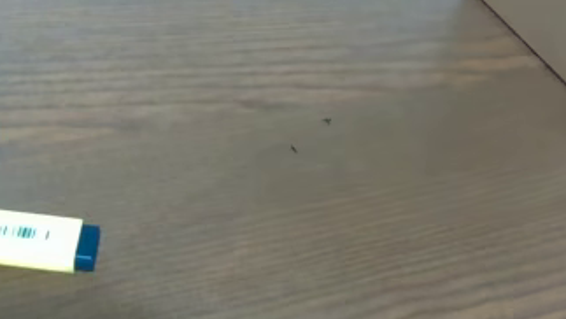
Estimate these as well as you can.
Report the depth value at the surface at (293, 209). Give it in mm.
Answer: 302 mm.
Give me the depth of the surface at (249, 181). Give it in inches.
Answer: 12.2 in.
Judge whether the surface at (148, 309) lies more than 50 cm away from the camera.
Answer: No.
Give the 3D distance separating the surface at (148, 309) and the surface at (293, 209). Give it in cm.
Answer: 9.7 cm.
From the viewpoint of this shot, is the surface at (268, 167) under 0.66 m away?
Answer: Yes.
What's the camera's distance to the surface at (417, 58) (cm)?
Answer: 44.4 cm.
